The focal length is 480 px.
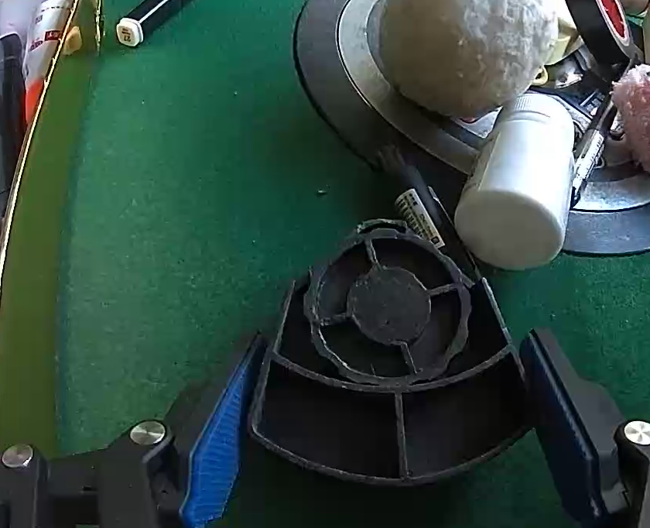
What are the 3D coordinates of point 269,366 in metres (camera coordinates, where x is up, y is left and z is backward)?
(-0.023, 0.013, -0.107)

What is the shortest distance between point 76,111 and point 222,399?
13.1 centimetres

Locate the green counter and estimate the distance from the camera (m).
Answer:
(202, 159), 0.165 m

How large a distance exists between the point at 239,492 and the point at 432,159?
130 mm

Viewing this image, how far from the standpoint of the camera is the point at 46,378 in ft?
0.379

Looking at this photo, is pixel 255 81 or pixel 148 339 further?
pixel 255 81

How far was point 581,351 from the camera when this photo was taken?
0.135 m

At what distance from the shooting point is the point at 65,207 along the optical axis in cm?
14.8

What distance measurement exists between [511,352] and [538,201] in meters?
0.043

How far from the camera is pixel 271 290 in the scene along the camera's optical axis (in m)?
0.142

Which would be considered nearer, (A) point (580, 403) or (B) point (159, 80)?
(A) point (580, 403)

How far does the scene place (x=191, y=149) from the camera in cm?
16.7

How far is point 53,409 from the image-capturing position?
0.385 feet

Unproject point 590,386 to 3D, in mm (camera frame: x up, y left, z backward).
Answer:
(-27, -53, -85)

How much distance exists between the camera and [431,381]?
0.103 meters

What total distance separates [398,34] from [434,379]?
0.362 feet

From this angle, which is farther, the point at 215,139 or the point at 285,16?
the point at 285,16

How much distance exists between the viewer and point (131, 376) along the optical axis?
127 millimetres
